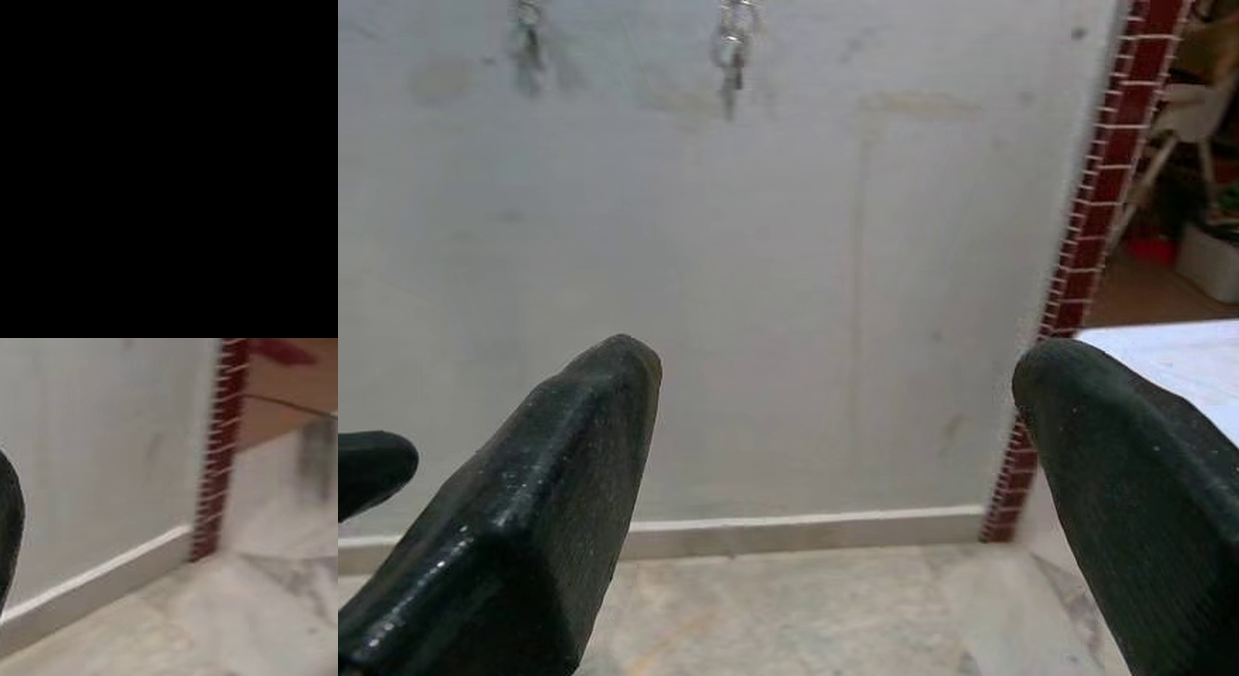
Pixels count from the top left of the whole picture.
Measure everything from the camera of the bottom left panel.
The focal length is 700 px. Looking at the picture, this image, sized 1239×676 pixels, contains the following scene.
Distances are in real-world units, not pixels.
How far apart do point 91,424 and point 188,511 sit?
31.8cm

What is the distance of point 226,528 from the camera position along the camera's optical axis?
4.333 feet

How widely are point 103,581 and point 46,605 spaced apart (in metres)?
0.102

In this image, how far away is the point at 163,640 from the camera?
1111 mm

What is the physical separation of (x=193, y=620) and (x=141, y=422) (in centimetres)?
35.5

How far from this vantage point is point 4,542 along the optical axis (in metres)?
0.094

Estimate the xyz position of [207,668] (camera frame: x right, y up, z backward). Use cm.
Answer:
(5.8, -24.7, -107.8)

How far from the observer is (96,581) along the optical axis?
43.70 inches

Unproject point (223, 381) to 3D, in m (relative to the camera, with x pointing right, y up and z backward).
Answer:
(0.079, 0.186, -1.019)

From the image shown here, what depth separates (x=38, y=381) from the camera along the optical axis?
2.742ft

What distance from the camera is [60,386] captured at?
2.830 ft

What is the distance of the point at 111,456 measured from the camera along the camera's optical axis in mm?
988

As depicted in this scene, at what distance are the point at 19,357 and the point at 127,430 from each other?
21.9 cm

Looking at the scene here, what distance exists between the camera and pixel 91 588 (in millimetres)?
1111

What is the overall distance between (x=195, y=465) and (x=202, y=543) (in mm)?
171

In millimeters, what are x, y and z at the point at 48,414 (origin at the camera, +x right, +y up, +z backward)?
(-152, 118, -872)

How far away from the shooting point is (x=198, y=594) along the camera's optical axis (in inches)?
46.89
